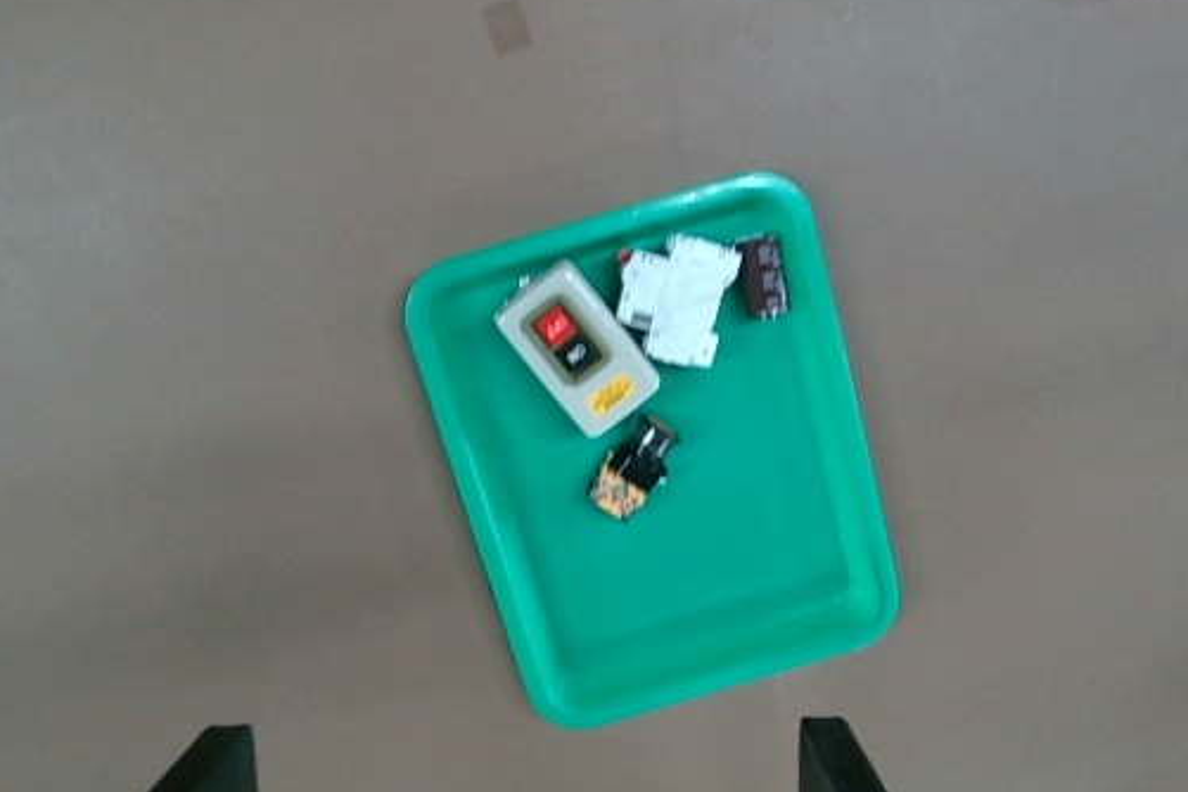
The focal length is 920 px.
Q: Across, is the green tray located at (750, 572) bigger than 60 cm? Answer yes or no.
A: no
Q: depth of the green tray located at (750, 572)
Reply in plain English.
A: It's about 64.2 cm away.
